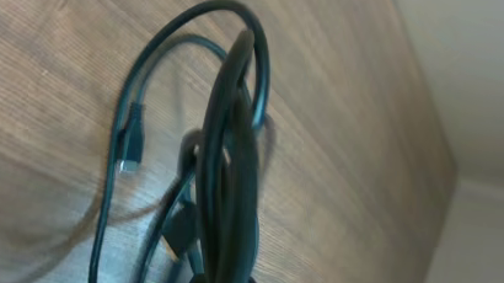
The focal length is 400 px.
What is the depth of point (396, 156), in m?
0.62
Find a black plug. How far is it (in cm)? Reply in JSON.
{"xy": [130, 134], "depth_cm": 26.9}
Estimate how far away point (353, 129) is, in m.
0.50
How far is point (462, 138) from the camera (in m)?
0.76
